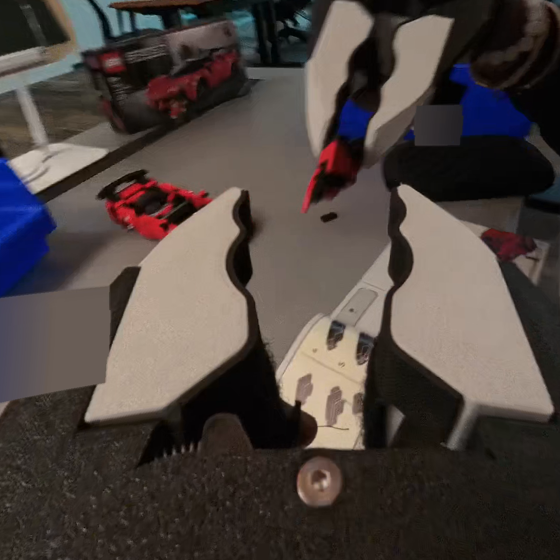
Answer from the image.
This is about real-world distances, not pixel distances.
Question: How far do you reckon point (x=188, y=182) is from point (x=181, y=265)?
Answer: approximately 448 millimeters

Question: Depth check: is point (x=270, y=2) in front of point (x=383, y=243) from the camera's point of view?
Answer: no

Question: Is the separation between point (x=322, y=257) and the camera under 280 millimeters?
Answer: no

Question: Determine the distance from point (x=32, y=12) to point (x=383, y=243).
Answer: approximately 588 millimeters

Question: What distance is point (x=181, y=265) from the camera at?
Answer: approximately 96 millimeters

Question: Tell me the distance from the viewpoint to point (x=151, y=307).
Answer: approximately 86 millimeters

